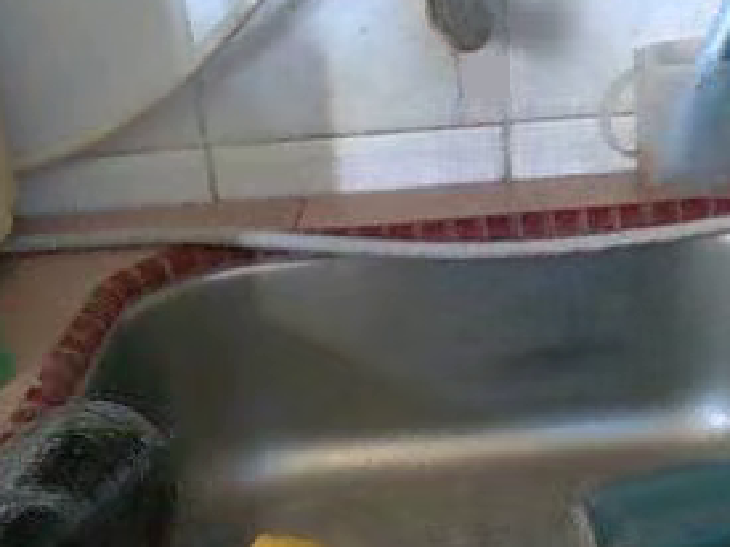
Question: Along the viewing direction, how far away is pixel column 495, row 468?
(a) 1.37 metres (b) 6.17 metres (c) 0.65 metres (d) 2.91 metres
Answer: (c) 0.65 metres

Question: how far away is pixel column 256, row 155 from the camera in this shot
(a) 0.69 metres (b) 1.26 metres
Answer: (a) 0.69 metres

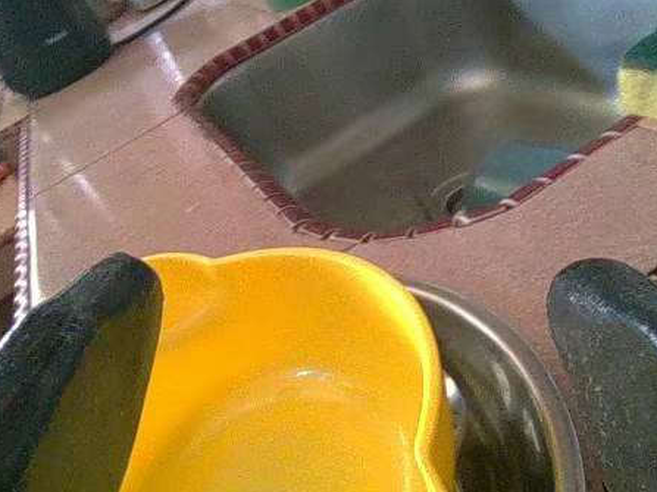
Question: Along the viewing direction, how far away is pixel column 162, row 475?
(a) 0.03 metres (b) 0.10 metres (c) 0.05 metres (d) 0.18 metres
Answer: (d) 0.18 metres

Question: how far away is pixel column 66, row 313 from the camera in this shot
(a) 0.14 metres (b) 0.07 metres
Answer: (b) 0.07 metres

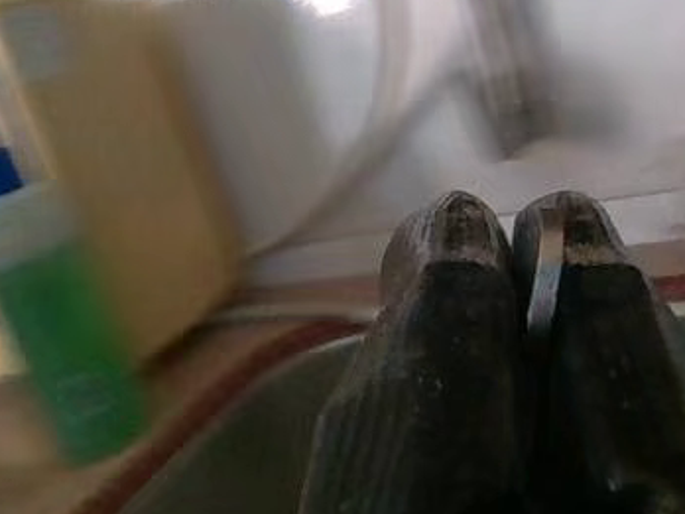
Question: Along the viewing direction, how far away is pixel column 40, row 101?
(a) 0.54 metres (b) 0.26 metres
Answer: (a) 0.54 metres

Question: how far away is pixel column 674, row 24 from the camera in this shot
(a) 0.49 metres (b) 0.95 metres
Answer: (a) 0.49 metres

